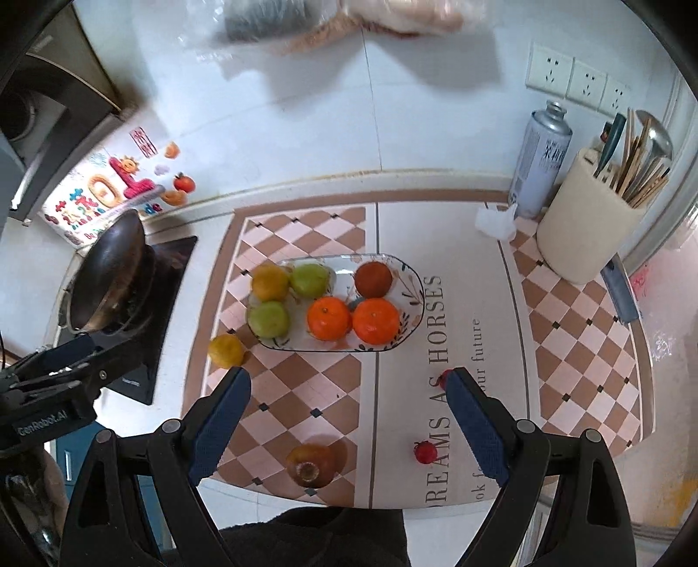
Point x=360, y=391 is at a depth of 36.3 centimetres.
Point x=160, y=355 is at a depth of 44.5 centimetres.
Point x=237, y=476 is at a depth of 32.4 centimetres.
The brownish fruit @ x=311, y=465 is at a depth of 27.7 centimetres.
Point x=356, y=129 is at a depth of 41.3 centimetres.
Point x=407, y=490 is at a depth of 28.7 centimetres.
